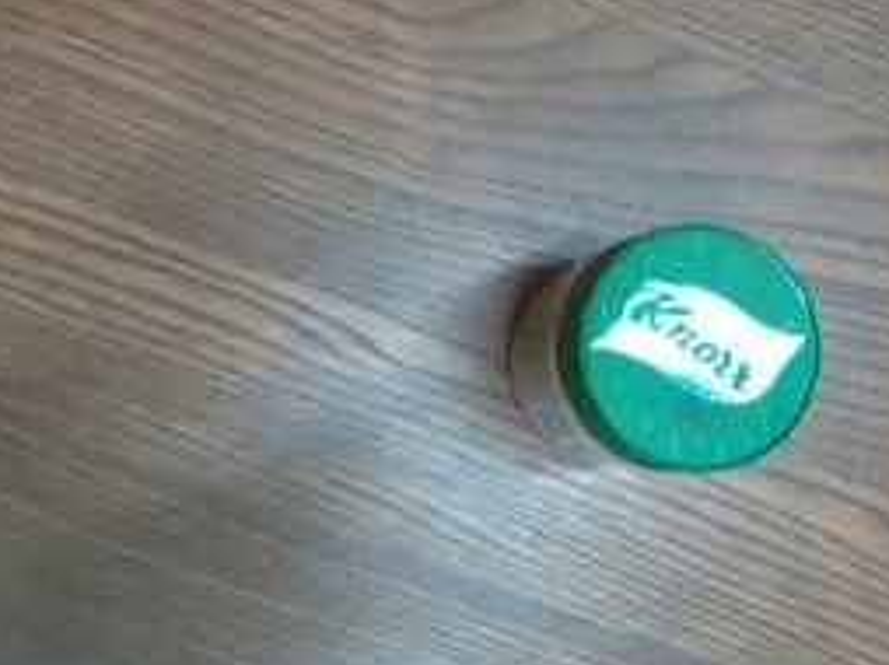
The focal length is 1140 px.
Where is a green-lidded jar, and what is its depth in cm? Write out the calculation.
Location: (666, 351)
Opposite edges: (666, 229), (666, 470)
Apparent size = 470 - 229 = 241 px
Actual size ≈ 6.3 cm
Distance = focal length · actual size / apparent size = 1140 · 6.3 / 241 = 29.8 cm
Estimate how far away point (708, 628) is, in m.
0.377
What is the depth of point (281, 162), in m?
0.375
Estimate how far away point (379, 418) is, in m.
0.371
